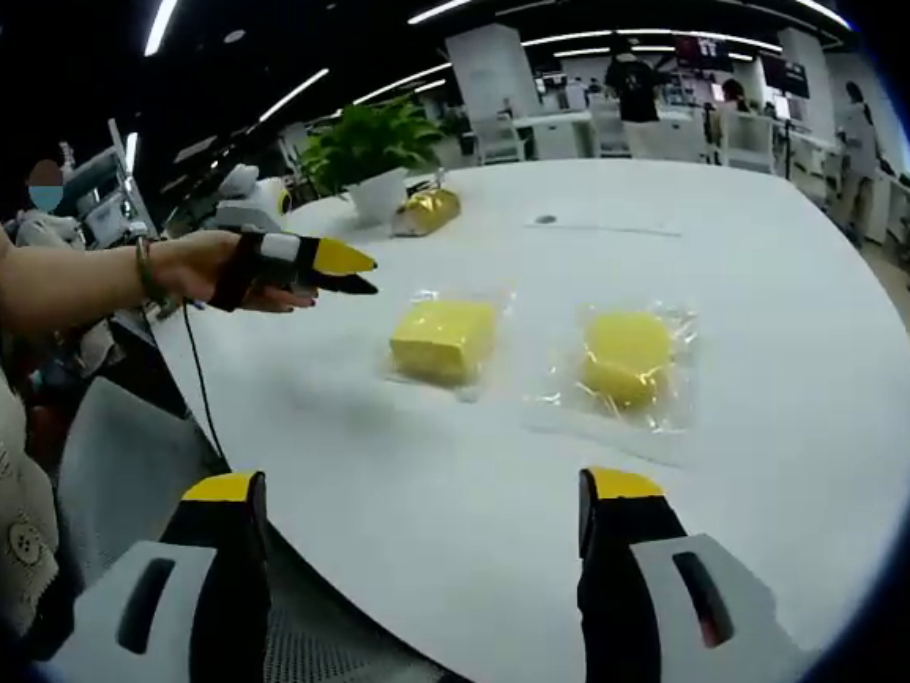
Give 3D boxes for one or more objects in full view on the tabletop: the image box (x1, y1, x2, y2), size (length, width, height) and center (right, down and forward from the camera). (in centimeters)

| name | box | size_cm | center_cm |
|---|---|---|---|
| yellow packaged sponge | [584, 312, 672, 409] | [7.0, 6.4, 4.4] | [14.0, 1.8, 24.5] |

